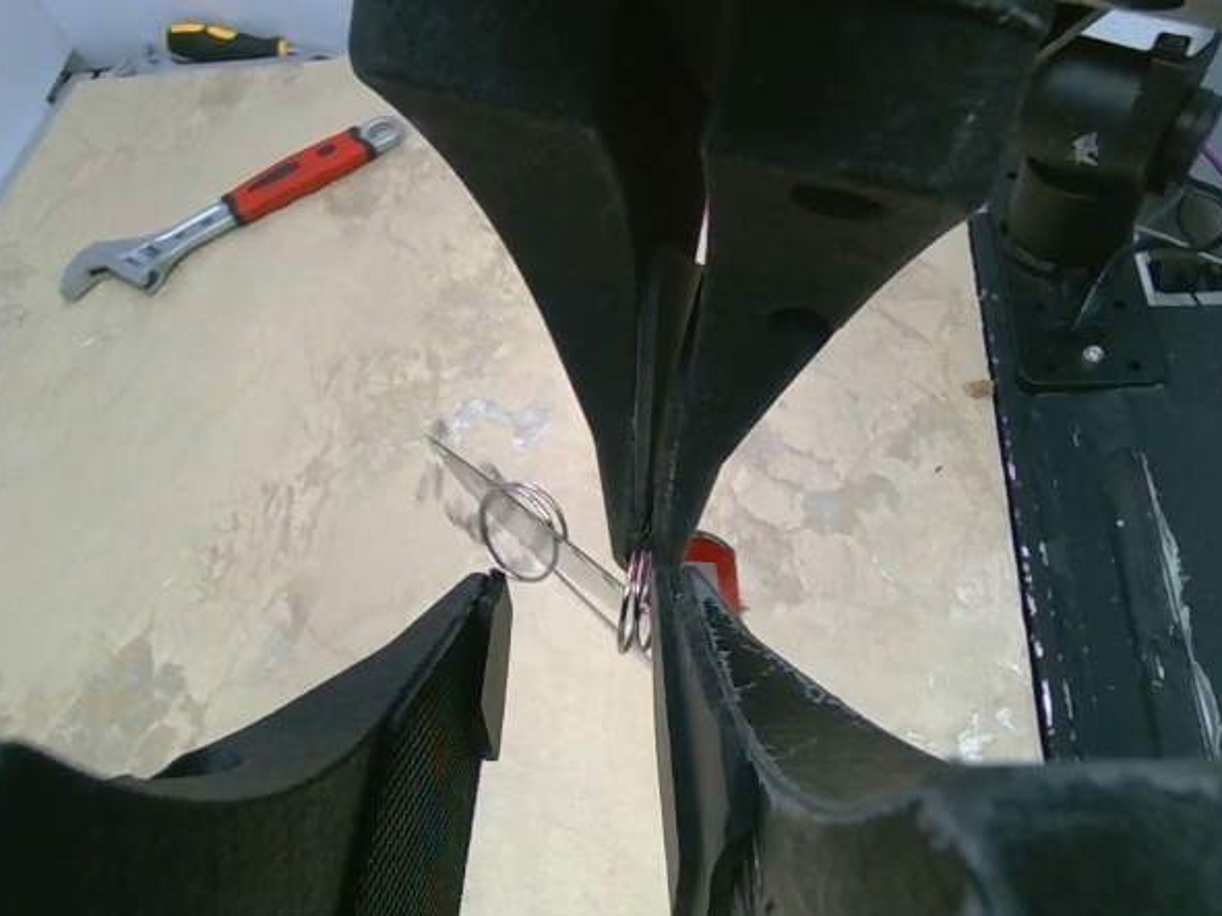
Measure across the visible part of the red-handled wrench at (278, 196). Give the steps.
Actual size ~ 24.9 cm
Edge pixels: (64, 295), (395, 143)
Size in the image = sqrt((395 - 64)**2 + (295 - 143)**2) = 364 px
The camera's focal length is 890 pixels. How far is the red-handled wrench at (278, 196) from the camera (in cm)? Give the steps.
Depth = focal length * actual size / size in the image = 890 * 24.9 / 364 = 60.9 cm
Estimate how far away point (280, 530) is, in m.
0.481
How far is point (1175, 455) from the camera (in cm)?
42.3
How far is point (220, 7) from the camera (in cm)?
75.4
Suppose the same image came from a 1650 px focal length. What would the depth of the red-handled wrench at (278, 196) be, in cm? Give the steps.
Depth = focal length * actual size / size in the image = 1650 * 24.9 / 364 = 112.9 cm
